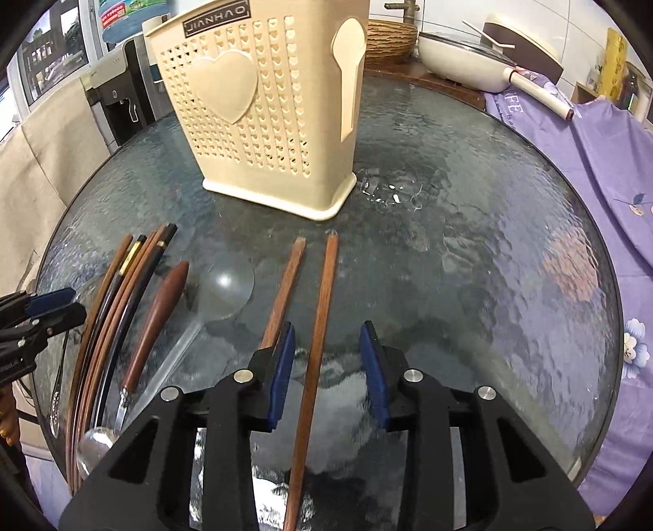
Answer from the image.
The camera sees pixel [356, 355] at a depth of 12.5 centimeters.
Relative to the camera, pixel [536, 329] sits at a depth of 12.4 centimeters.
Relative to the camera, pixel [416, 398] sits at a depth of 6.5 centimeters.
